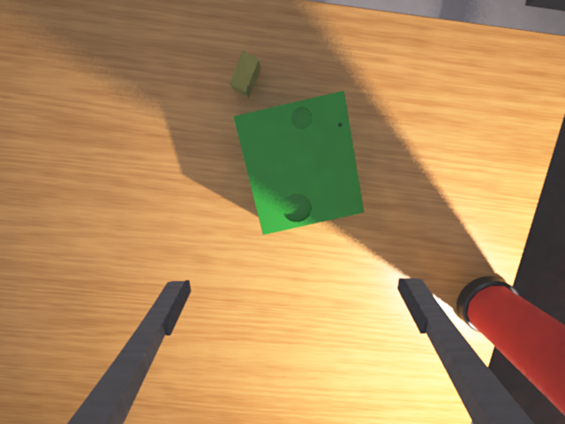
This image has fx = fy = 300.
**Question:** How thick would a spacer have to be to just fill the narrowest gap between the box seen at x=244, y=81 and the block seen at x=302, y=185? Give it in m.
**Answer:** about 0.024 metres

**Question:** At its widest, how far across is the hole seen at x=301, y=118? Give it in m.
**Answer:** about 0.024 metres

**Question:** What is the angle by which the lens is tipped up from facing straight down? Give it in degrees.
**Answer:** about 13 degrees

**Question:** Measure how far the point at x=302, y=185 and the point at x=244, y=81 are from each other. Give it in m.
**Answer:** about 0.137 metres

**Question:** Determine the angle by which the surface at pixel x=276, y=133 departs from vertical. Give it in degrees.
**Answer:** about 90 degrees

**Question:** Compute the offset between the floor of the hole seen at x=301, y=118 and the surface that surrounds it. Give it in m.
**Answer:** about 0.004 metres

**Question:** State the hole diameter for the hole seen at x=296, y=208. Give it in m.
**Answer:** about 0.036 metres

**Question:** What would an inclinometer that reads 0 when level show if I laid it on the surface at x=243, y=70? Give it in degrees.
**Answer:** about 0 degrees

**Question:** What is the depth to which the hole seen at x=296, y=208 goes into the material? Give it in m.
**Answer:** about 0.009 metres

